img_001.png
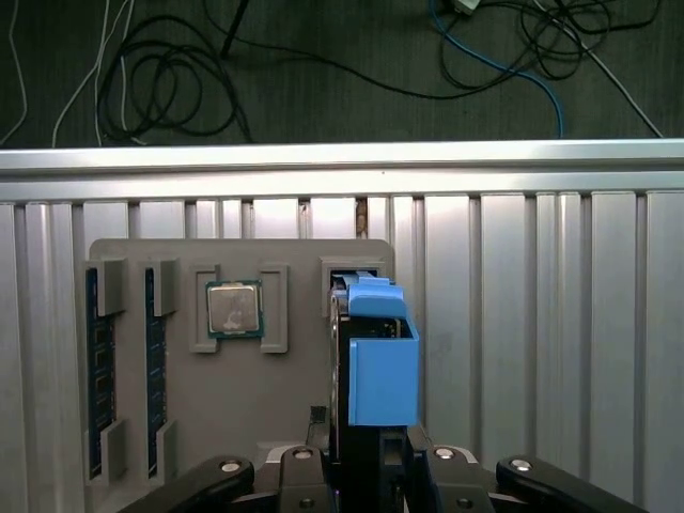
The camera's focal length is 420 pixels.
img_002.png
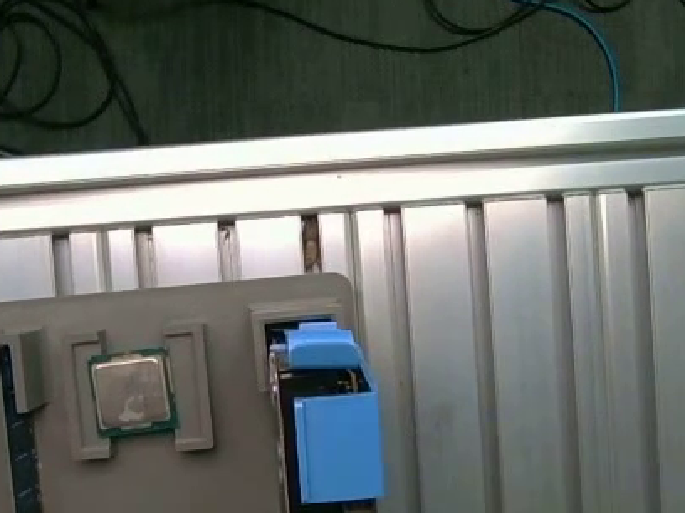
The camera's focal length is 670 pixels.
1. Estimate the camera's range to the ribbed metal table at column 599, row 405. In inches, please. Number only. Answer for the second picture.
13.0
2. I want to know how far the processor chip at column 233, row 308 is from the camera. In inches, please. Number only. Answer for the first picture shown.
11.0
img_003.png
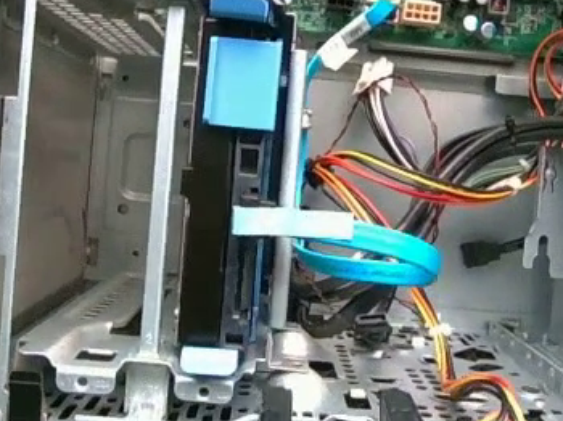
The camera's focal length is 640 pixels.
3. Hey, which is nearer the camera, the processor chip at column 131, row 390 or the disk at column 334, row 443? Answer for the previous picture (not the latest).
disk
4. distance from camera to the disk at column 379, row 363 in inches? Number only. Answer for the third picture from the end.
4.5
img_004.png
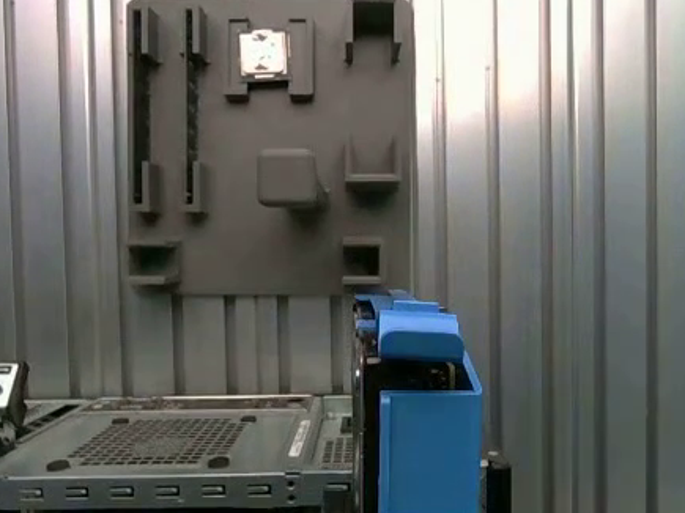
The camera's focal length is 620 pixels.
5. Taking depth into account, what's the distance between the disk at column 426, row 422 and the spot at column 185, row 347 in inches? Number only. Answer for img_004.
15.2
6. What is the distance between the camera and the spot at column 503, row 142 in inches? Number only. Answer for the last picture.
18.3
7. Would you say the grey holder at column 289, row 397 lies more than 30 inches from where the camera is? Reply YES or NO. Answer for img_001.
NO
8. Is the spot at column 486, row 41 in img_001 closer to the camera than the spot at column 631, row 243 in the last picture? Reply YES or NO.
NO
